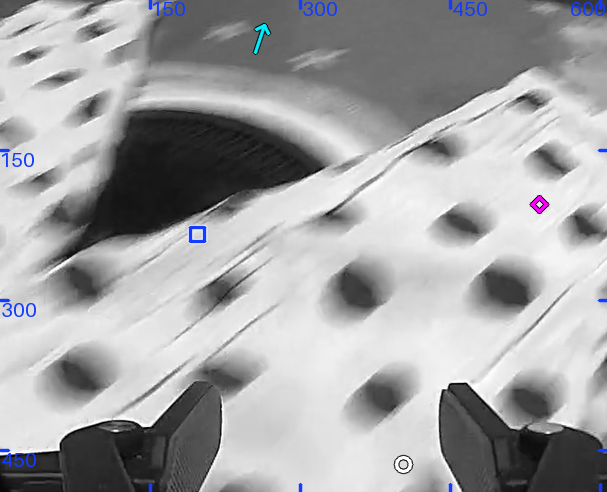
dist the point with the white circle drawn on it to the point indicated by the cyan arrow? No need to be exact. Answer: ~13 inches
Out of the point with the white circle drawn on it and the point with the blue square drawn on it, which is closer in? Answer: the point with the white circle drawn on it
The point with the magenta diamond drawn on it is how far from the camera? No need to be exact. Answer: ~11 inches
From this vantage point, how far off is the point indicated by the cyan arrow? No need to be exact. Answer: ~17 inches
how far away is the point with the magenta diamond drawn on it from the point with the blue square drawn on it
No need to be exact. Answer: ~6 inches
